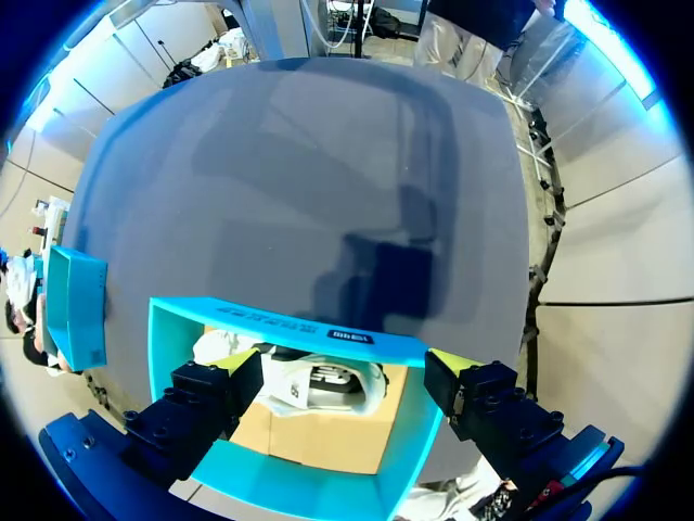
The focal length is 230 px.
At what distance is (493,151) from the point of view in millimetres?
385

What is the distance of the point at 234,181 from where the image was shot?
38.0 cm

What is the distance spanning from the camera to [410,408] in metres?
0.28

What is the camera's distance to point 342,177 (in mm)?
377

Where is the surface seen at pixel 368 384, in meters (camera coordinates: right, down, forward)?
(0.026, 0.134, 0.234)

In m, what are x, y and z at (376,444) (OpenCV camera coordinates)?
(0.056, 0.318, 0.316)

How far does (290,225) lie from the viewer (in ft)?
1.21

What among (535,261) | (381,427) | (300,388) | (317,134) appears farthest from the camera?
(535,261)

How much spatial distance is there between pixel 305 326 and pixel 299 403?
4.12 inches

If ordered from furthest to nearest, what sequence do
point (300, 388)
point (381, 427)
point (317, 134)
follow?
point (317, 134), point (381, 427), point (300, 388)

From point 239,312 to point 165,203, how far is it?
0.33 m

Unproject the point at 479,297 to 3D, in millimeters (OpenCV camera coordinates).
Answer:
(235, 56, 350)

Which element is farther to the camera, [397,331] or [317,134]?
[317,134]

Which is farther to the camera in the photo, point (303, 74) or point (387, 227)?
point (303, 74)

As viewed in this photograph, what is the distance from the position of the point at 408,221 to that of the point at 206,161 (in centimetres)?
42.9

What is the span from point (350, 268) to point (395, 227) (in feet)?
0.33

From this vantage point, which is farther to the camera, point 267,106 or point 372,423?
point 267,106

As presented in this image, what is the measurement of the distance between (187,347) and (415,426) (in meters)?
0.37

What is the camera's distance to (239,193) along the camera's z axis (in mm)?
377

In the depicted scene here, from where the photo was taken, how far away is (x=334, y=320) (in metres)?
0.35

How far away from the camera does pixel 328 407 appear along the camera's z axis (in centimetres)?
24.2

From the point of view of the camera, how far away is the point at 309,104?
1.312 feet

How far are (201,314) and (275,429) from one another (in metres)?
0.26
